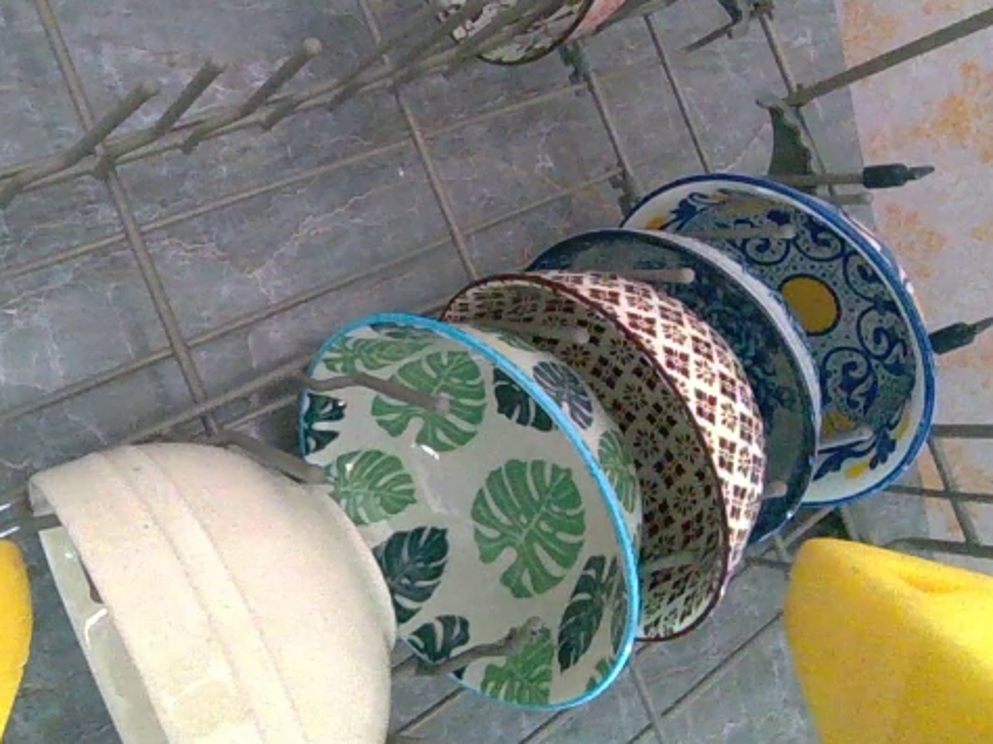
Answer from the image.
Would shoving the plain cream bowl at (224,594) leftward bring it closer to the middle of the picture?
no
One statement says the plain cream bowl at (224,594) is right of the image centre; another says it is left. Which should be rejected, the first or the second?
the first
